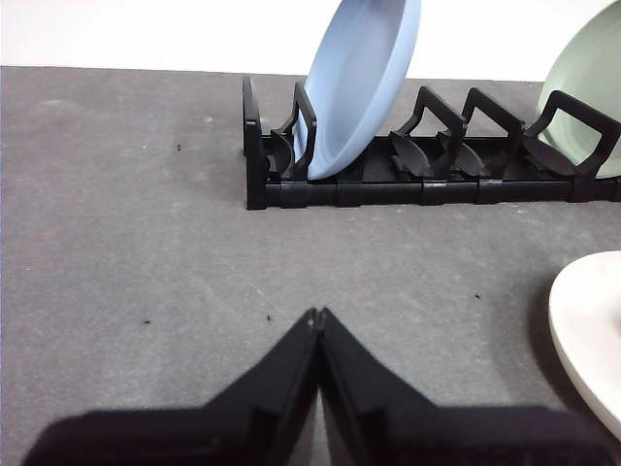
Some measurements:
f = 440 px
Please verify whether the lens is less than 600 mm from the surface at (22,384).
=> yes
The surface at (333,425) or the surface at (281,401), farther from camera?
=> the surface at (333,425)
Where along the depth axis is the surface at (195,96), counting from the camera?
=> 590 mm
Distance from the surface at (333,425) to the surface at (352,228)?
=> 273 mm
